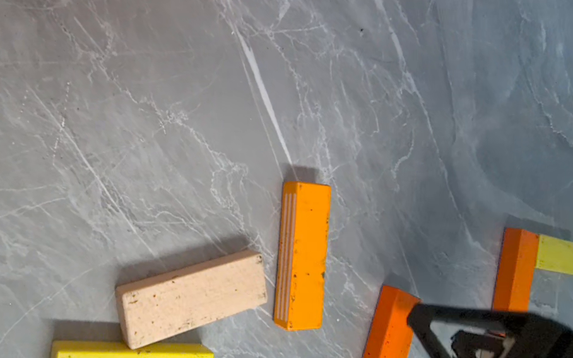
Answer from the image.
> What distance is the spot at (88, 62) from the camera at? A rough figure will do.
0.20 m
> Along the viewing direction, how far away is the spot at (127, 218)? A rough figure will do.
0.22 m
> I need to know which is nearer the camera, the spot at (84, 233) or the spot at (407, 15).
the spot at (84, 233)
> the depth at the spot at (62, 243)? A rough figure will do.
0.19 m
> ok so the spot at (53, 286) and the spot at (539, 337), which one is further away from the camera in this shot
the spot at (539, 337)
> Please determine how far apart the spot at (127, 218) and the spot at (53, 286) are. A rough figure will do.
0.05 m
